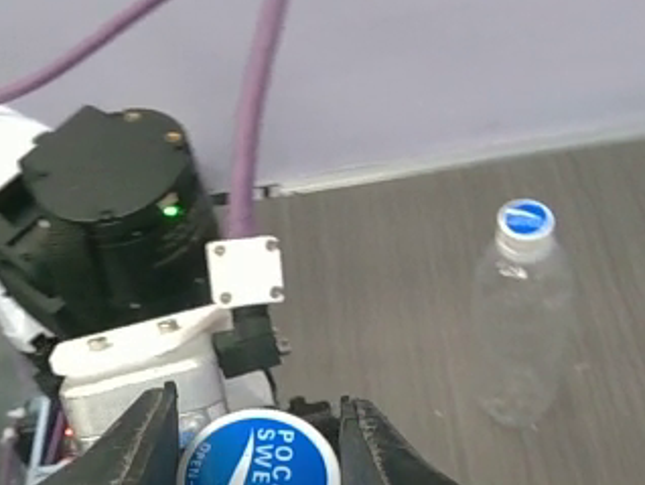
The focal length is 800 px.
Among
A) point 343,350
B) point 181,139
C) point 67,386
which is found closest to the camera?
point 67,386

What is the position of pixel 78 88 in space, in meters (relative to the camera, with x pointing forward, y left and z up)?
(0.797, 0.245, 0.153)

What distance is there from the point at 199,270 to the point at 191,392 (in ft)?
0.30

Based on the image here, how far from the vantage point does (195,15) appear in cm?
74.6

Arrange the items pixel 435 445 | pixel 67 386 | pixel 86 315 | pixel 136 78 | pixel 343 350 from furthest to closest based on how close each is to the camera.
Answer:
pixel 136 78 > pixel 343 350 > pixel 435 445 > pixel 86 315 > pixel 67 386

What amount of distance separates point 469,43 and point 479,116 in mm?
90

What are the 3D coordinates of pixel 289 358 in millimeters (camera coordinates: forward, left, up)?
(678, 29, -100)

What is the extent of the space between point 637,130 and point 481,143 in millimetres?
154

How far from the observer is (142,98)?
2.656 ft

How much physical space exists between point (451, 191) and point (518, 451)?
10.93 inches

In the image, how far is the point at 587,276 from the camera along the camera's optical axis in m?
0.69

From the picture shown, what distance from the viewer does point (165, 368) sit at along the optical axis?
0.683 feet

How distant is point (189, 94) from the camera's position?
81.0 centimetres

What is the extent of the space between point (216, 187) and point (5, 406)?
0.33 metres

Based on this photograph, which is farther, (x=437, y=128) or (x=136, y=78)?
(x=437, y=128)

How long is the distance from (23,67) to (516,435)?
0.57 m

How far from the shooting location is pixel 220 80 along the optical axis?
800 mm

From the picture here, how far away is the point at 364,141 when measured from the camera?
0.86m

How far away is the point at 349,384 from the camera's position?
652mm

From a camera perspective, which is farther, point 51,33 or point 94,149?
point 51,33

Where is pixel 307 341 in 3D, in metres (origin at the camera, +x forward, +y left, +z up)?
(0.687, 0.014, -0.087)

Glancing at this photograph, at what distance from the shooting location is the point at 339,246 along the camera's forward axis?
75.5cm

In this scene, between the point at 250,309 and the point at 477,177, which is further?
the point at 477,177
